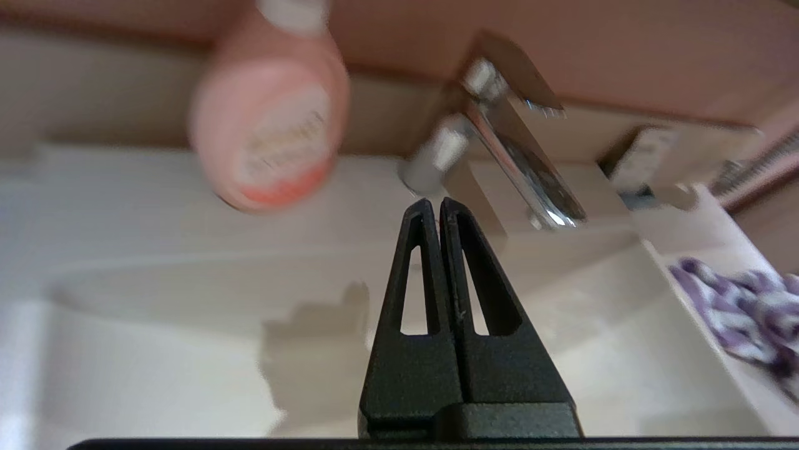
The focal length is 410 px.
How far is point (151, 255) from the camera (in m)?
0.294
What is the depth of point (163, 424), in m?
0.301
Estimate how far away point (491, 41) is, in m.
0.299
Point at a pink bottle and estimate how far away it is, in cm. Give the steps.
Position in the image: (270, 108)
Opposite edges: (193, 105), (348, 105)
Size in pixels = 348 - 193 = 155 px
True size: about 10.5 cm
Distance = focal length * true size / size in pixels = 410 * 10.5 / 155 = 27.8 cm
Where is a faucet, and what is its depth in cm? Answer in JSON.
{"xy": [500, 79], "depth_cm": 28.6}
